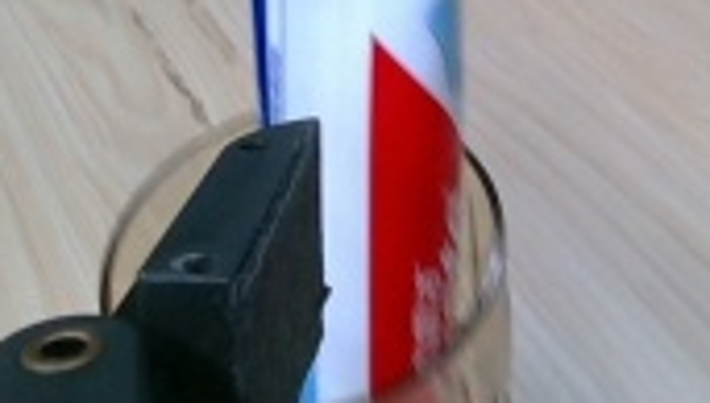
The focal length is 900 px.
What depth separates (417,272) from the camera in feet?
0.549

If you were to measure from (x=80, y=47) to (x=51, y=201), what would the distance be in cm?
8.8

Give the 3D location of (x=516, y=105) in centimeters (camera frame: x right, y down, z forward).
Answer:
(6.0, -3.5, 32.8)

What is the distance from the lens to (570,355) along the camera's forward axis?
25.9cm

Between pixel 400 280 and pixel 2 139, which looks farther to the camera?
pixel 2 139

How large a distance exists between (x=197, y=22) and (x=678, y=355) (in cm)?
24.3

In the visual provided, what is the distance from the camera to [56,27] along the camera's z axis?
40.5 centimetres

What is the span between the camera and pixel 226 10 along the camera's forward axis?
1.292ft

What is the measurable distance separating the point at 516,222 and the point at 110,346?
0.233 m

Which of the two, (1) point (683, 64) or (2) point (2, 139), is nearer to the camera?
(1) point (683, 64)

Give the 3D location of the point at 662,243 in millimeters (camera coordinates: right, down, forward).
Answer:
(97, 13, 278)

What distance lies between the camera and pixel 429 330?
6.73 inches

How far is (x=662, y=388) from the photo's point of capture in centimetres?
24.8

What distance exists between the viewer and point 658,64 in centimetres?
33.1

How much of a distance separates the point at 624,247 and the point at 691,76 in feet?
0.281

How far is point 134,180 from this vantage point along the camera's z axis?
13.09 inches

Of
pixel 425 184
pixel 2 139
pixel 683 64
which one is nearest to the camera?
pixel 425 184

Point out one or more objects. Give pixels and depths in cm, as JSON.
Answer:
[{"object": "packet", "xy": [363, 18], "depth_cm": 15.5}]
